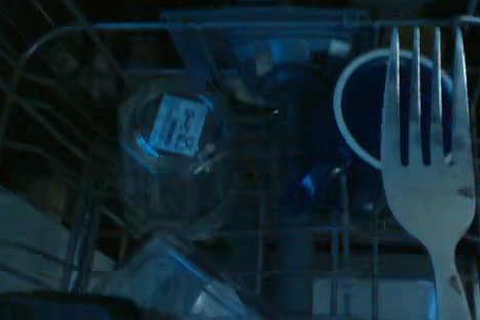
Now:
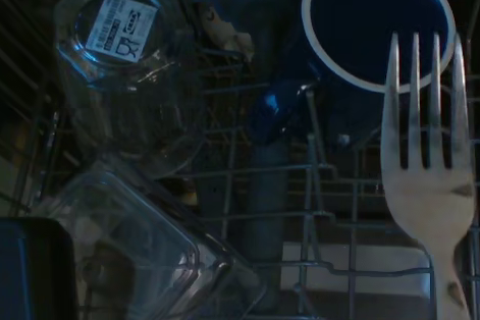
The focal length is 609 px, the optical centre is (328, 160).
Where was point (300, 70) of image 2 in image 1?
[331, 154]
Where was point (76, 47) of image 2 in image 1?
[139, 142]
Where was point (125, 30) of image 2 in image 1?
[182, 127]
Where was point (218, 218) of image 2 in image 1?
[252, 275]
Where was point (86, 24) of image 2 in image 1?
[147, 122]
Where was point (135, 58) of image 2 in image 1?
[191, 152]
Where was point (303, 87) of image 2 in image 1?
[336, 170]
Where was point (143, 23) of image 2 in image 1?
[197, 121]
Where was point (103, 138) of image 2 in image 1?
[154, 211]
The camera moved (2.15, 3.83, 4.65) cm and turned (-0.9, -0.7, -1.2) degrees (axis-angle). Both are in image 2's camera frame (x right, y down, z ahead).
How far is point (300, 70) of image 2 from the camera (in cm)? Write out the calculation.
Match in image 1: (331, 154)
Lens distortion: small
Corrected for the turn = (331, 154) rotated by (0.9, 0.7, 1.2) degrees = (339, 145)
Parallax in y = 145 − 70 = 75 px
Pixels from centre = 145 − 160 = -15 px
Depth = (focal length × move down − pixels from centre × move ahead) ÷ parallax = (609 × 3.83 − (-15) × 4.65) ÷ 75 = (2332.47 − (-69.75)) ÷ 75 = 2402.22 ÷ 75 = 32.0 cm
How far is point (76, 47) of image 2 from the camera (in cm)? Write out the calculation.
Match in image 1: (139, 142)
Lens distortion: small
Corrected for the turn = (139, 142) rotated by (0.9, 0.7, 1.2) degrees = (148, 129)
Parallax in y = 129 − 47 = 82 px
Pixels from centre = 129 − 160 = -31 px
Depth = (focal length × move down − pixels from centre × move ahead) ÷ parallax = (609 × 3.83 − (-31) × 4.65) ÷ 82 = (2332.47 − (-144.15)) ÷ 82 = 2476.62 ÷ 82 = 30.2 cm
